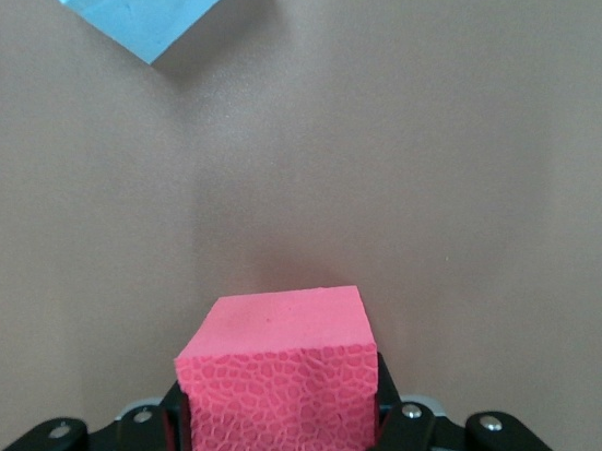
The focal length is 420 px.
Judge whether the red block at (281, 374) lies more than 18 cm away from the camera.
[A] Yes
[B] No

B

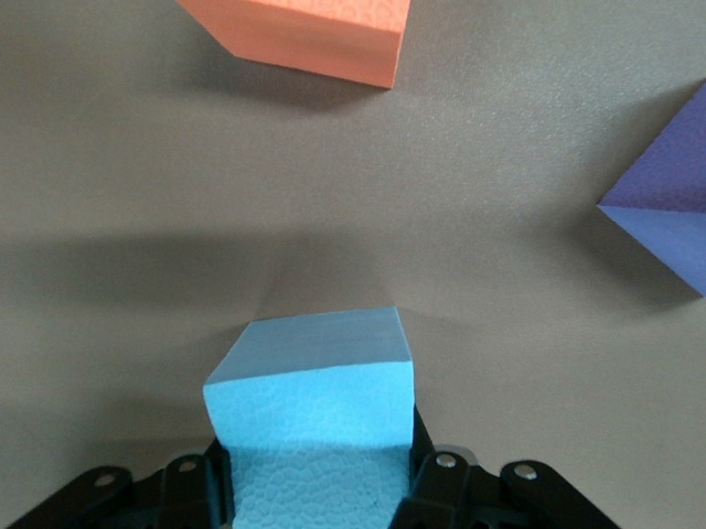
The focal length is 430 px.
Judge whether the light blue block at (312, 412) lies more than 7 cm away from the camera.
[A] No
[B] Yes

B

